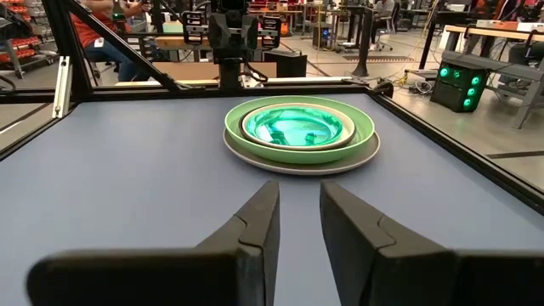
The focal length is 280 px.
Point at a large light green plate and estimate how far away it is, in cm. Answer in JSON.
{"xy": [307, 157], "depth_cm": 37.2}
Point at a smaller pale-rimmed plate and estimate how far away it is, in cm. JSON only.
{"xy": [346, 135], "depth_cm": 41.5}
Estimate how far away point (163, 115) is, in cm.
58.6
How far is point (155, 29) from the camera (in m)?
2.015
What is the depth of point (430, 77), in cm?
353.6
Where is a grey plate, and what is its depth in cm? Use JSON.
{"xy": [335, 167], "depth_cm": 38.2}
